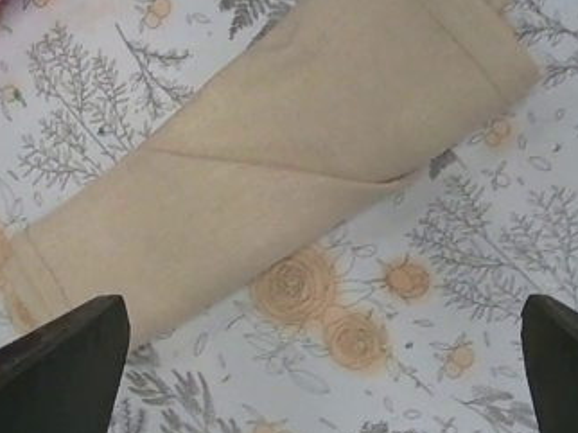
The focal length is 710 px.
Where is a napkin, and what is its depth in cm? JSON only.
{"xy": [397, 53], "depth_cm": 30.8}
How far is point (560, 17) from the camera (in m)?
0.323
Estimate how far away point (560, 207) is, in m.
0.326
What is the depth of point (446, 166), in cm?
33.4
